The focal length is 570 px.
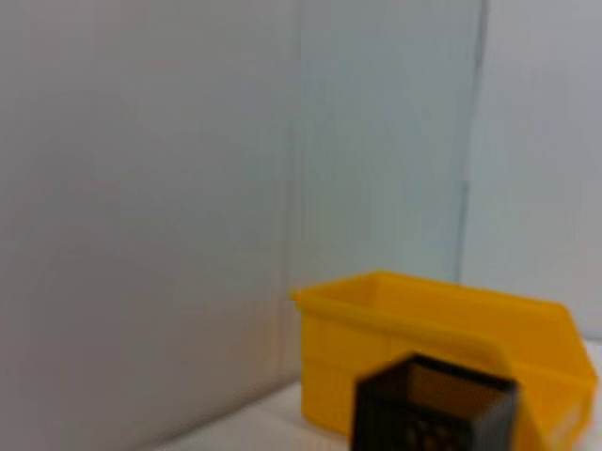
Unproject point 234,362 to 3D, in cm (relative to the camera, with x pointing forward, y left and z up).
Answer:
(52.6, 5.6, -12.3)

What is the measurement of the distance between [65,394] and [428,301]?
0.32 metres

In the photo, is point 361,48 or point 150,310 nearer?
point 150,310

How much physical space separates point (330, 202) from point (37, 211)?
313 mm

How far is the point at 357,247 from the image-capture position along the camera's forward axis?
65.8 cm

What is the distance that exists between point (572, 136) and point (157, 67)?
1.884ft

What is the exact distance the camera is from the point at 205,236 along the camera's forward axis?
18.86 inches

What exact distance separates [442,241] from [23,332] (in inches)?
23.44

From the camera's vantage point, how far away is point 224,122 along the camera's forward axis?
1.565 feet

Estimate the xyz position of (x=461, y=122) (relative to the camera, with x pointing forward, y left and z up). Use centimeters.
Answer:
(81.8, -23.5, 15.0)

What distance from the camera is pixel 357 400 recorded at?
1.066ft

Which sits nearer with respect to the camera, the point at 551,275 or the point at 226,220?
the point at 226,220

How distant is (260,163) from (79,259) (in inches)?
7.35

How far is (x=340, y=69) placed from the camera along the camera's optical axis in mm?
586

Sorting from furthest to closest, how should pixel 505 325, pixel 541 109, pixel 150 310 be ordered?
pixel 541 109 > pixel 505 325 > pixel 150 310

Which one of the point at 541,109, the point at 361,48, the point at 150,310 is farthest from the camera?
the point at 541,109

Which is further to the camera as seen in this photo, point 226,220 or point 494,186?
point 494,186

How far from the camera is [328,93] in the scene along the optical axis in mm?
577

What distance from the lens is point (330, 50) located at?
1.869 feet

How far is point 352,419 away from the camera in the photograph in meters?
0.33

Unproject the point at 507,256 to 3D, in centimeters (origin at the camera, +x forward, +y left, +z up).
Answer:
(82.4, -30.3, -4.0)

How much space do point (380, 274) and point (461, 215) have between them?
12.91 inches

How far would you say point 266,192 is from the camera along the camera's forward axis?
0.53 metres
